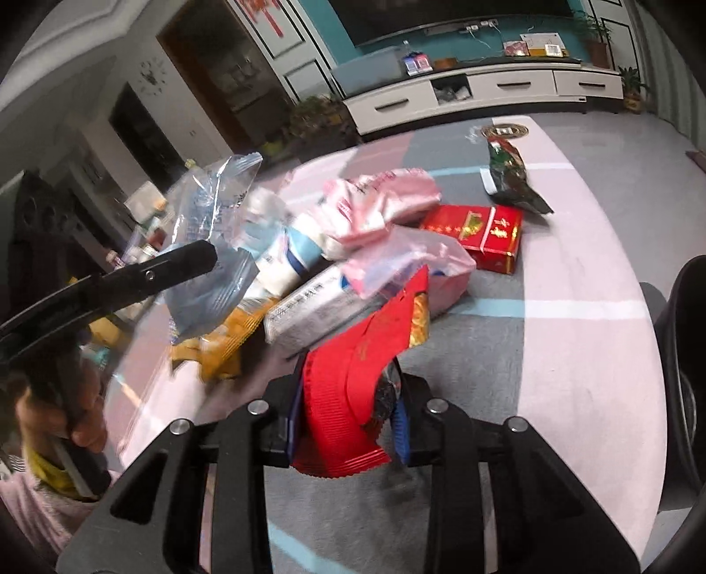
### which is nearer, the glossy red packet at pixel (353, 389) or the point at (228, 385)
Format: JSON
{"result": "glossy red packet at pixel (353, 389)"}

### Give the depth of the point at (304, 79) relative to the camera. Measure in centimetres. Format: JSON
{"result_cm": 171.2}

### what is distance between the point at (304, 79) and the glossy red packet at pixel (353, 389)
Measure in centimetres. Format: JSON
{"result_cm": 239.2}

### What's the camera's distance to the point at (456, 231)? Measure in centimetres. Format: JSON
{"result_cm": 21.3}

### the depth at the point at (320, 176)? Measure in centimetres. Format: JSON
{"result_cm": 49.3}

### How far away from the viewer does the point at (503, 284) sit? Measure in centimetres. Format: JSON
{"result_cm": 18.6}

